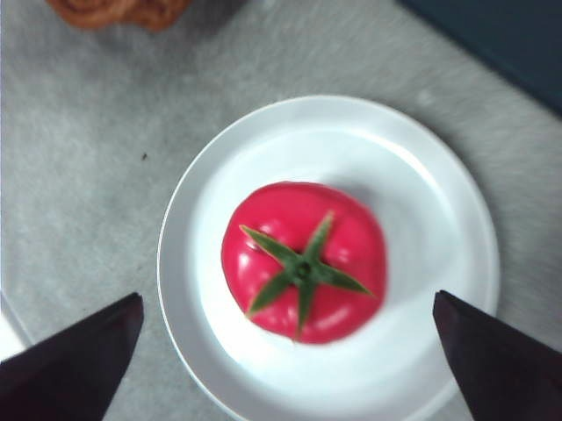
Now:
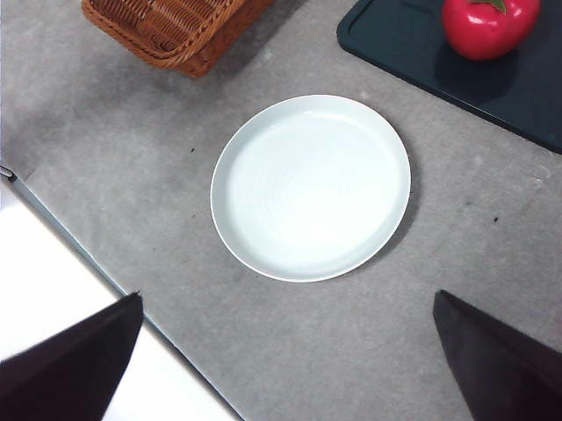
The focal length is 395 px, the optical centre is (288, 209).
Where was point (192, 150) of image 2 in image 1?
[144, 157]
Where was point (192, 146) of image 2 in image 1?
[144, 151]
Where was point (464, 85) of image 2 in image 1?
out of view
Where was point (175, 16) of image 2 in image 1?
out of view
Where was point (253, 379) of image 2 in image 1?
out of view
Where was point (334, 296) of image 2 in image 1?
out of view
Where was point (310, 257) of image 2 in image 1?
[303, 376]
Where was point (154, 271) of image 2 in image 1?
hidden
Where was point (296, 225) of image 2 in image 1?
hidden
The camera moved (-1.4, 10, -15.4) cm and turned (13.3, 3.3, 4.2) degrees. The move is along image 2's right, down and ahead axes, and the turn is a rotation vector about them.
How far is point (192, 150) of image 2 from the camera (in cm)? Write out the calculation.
Match in image 1: (144, 157)
Lens distortion: small
With the camera's turn undone = (144, 157) rotated by (-13.3, -3.3, -4.2) degrees = (118, 261)
Shift in y = 261 − 150 = 111 px
Pixels from centre = 261 − 209 = 52 px
Depth = (focal length × move down − pixels from centre × move ahead) / shift = (395 × 10 − 52 × (-15.4)) / 111 = (3950 − (-800.8)) / 111 = 4750.8 / 111 = 42.8 cm
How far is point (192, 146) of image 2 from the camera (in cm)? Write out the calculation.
Match in image 1: (144, 151)
Lens distortion: small
With the camera's turn undone = (144, 151) rotated by (-13.3, -3.3, -4.2) degrees = (118, 255)
Shift in y = 255 − 146 = 109 px
Pixels from centre = 255 − 209 = 46 px
Depth = (focal length × move down − pixels from centre × move ahead) / shift = (395 × 10 − 46 × (-15.4)) / 109 = (3950 − (-708.4)) / 109 = 4658.4 / 109 = 42.7 cm
